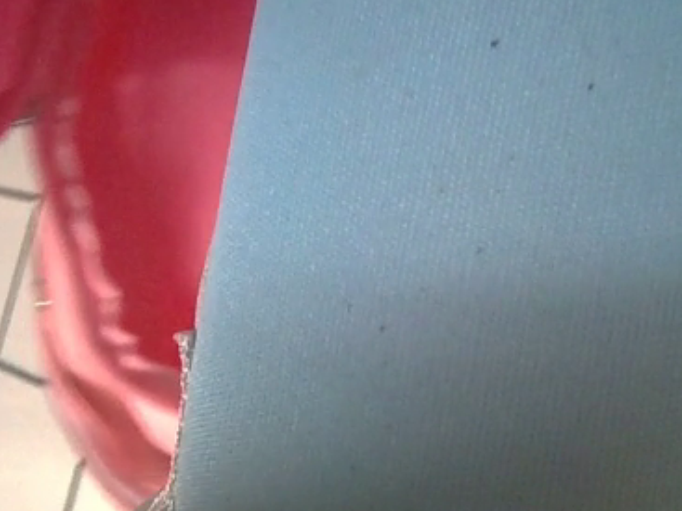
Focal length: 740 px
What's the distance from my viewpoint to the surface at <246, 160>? Close to 72 mm.
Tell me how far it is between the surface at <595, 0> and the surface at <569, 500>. Around 43 mm, point to point.
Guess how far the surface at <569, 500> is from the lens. Looks like 62 mm.
